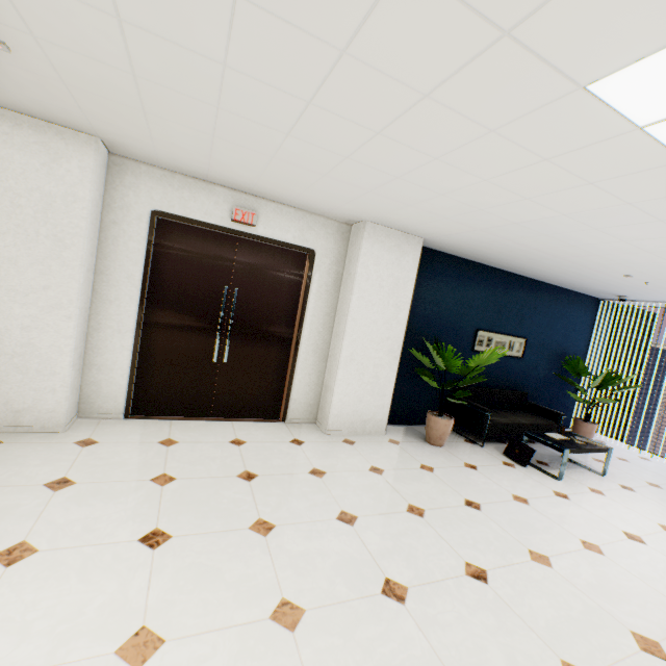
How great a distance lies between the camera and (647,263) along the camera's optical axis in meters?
4.11

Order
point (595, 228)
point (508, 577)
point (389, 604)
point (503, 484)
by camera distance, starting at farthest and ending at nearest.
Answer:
point (503, 484), point (595, 228), point (508, 577), point (389, 604)

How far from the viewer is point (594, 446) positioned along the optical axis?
4.91 metres

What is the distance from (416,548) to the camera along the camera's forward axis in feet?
8.83

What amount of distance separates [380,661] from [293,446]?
98.2 inches

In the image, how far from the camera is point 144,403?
4199mm

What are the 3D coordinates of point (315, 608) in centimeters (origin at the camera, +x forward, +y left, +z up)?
(201, 10, -166)

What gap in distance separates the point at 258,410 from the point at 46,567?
2.92 meters

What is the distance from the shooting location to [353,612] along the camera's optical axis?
2025 mm

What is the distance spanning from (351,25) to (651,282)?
5.96m

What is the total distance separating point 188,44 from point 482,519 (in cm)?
430

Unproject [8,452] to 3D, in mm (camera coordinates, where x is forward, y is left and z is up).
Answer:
(2984, 2905, -1068)

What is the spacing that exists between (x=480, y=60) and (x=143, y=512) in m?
3.50

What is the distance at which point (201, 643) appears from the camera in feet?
5.57

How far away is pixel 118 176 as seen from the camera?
12.1 feet

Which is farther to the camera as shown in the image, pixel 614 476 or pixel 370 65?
pixel 614 476

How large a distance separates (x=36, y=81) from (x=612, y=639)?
5.48 m

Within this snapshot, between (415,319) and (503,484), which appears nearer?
(503,484)

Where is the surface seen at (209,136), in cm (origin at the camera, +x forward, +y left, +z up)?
(278, 103, 164)

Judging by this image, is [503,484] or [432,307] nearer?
[503,484]

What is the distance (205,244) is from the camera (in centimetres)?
421

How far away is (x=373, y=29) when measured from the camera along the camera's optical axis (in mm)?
1434

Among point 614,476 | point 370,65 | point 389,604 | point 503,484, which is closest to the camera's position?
point 370,65
